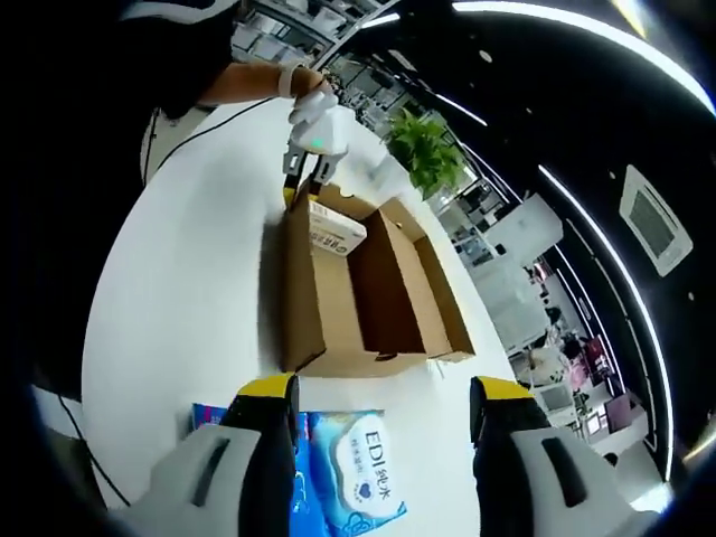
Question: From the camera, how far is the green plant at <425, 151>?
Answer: 71.9 centimetres

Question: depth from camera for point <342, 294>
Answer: 37.4 centimetres

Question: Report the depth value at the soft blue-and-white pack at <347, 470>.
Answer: 14.8 centimetres

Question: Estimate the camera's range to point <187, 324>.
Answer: 17.9 centimetres

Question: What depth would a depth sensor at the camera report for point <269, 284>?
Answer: 28.7 centimetres

